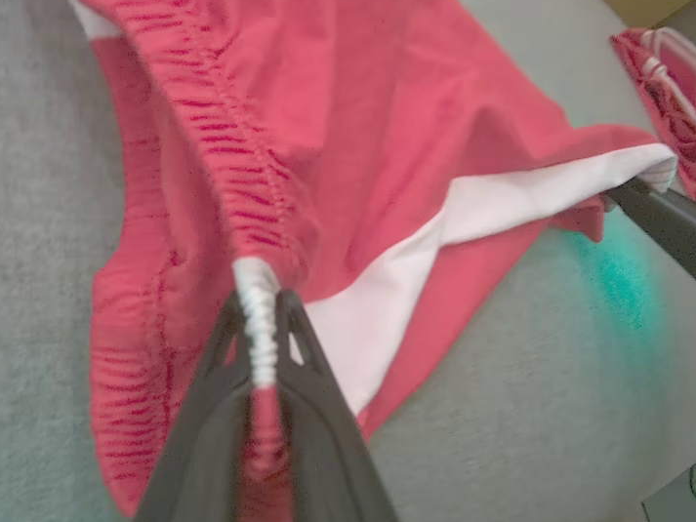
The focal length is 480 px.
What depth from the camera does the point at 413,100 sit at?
19.5 cm

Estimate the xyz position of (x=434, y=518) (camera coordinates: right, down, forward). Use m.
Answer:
(0.029, 0.089, 0.170)

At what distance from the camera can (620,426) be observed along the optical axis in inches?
10.39

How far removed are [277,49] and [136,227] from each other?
58mm

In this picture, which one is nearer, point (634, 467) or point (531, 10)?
point (634, 467)

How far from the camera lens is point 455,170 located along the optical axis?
0.611 ft

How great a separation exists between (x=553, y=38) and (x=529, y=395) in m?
0.271

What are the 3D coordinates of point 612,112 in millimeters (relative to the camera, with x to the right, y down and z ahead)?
(190, -108, 382)

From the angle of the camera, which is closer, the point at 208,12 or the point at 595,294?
the point at 208,12

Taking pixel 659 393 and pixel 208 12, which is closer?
pixel 208 12

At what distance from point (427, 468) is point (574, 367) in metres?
0.110

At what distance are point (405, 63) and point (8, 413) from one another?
0.601ft

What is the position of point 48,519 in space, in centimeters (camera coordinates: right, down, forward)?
(-6.8, 5.9, 9.7)

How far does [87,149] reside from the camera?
0.122 m

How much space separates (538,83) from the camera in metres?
0.311

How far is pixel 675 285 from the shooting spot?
35.3cm

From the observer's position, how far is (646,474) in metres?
0.276

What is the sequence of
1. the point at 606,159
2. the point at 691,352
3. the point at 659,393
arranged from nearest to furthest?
the point at 606,159 → the point at 659,393 → the point at 691,352

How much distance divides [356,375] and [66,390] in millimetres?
77

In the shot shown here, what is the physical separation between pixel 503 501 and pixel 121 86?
20.1 cm

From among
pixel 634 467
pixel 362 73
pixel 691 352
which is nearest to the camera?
pixel 362 73

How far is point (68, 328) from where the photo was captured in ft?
0.353

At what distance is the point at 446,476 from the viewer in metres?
0.178
